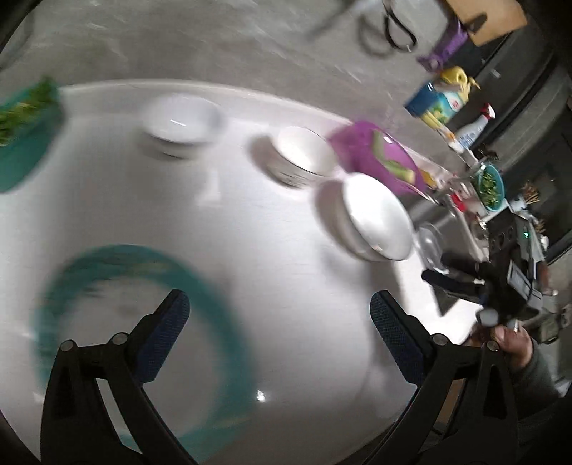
Prompt: Pick the farther one: the carton at <435, 101> or the teal-rimmed plate at <113, 310>.
Response: the carton

Prompt: Where along the depth axis is the round white table at <251, 250>, counting from the camera (millimeters)? No need to be exact. Spell it out.
Response: two hundred forty-two millimetres

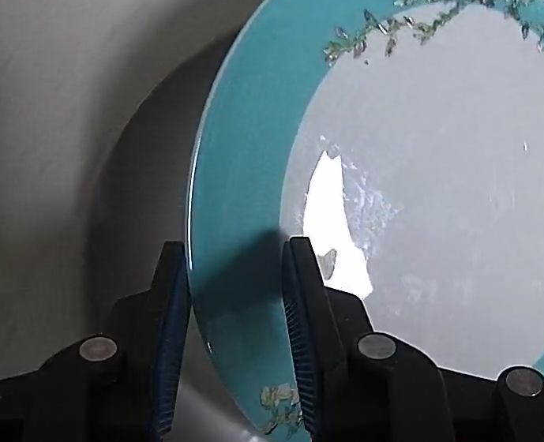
Prompt: Pick the farther one: the spot at <60, 195> or the spot at <260, 154>.
Response: the spot at <60, 195>

Prompt: Where along the depth axis is the teal-rimmed floral plate at <435, 178>, counting from the camera (millimeters)? No need to be exact. Spell it out.
Response: one hundred fifty-seven millimetres

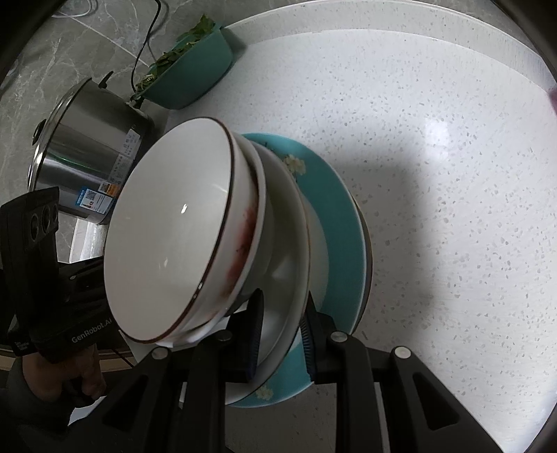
Prompt: Pick the farther one: the teal floral plate at <345, 227> or the spot at <373, 290>.
Response: the spot at <373, 290>

Prompt: Where along the depth axis is the spot at <407, 204>, counting from the camera (millimeters)? No need to be exact. Spell it out.
Response: one hundred twenty-nine millimetres

